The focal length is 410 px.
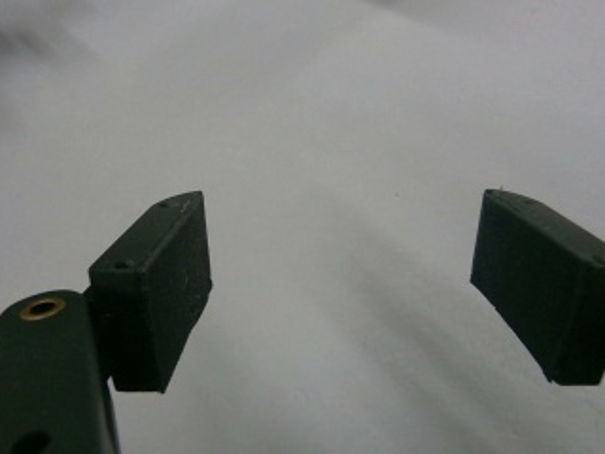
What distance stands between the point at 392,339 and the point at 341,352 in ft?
0.062

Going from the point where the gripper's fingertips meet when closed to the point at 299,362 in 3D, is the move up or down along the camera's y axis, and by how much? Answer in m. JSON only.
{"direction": "down", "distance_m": 0.043}

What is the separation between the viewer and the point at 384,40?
224 mm

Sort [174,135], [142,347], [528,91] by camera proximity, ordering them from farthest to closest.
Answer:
[174,135], [528,91], [142,347]

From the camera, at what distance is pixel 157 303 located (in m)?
0.075

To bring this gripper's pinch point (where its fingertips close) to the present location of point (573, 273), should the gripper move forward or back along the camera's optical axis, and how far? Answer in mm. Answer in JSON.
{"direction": "back", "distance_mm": 40}

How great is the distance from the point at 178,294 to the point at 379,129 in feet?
0.458

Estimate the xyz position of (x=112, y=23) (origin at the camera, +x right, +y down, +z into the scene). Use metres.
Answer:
(-0.140, -0.150, 0.305)

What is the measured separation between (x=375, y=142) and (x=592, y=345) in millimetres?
134

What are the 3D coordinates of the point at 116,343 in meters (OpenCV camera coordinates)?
(-0.033, 0.021, 0.074)

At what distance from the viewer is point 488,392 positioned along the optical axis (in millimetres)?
130

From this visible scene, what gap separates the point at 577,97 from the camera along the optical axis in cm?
17.6

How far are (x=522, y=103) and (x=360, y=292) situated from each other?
0.114 meters

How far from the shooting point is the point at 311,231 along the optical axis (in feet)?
0.581

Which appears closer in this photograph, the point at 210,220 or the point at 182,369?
the point at 182,369

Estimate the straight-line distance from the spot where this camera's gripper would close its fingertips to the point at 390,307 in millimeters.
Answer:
51

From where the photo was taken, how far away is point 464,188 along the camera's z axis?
168 mm

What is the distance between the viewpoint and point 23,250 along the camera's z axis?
21.6 centimetres

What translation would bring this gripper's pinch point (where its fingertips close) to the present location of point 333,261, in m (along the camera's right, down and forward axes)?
(0.001, 0.008, 0.055)

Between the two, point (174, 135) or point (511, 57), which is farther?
point (174, 135)

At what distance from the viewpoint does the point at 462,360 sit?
0.137 metres

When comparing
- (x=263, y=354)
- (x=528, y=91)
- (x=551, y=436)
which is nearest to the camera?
(x=551, y=436)

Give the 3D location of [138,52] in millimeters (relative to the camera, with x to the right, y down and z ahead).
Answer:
(-110, -118, 278)

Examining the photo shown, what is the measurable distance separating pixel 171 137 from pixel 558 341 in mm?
207

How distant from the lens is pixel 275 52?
24.2 centimetres
